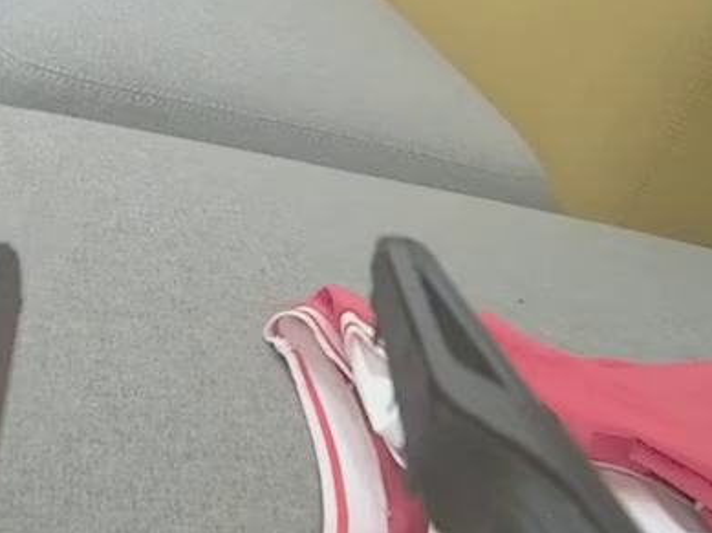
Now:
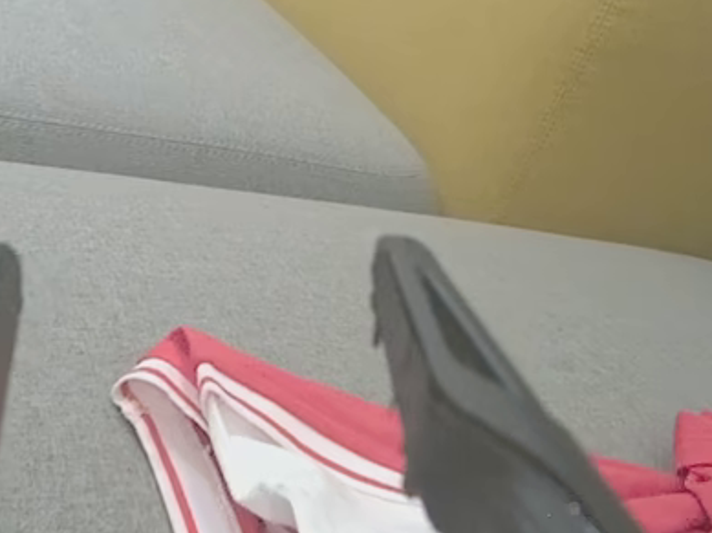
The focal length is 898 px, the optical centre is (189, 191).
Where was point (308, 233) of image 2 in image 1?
[432, 215]
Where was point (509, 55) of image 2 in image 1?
[636, 62]
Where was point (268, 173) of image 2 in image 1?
[388, 163]
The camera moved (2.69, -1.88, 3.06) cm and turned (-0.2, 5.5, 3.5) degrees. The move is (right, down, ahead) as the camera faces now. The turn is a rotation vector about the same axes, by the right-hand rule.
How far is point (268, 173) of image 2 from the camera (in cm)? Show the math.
Same point in image 1: (388, 163)
Lens distortion: small
Without the rotation = (388, 163) rotated by (0.2, -5.5, -3.5) degrees = (297, 151)
Shift in x = 297 − 268 = 29 px
Pixels from centre = 297 − 189 = 108 px
Depth = (focal length × move right − pixels from centre × move ahead) / shift = (898 × 2.69 − 108 × 3.06) / 29 = (2415.62 − 330.48) / 29 = 2085.14 / 29 = 71.9 cm
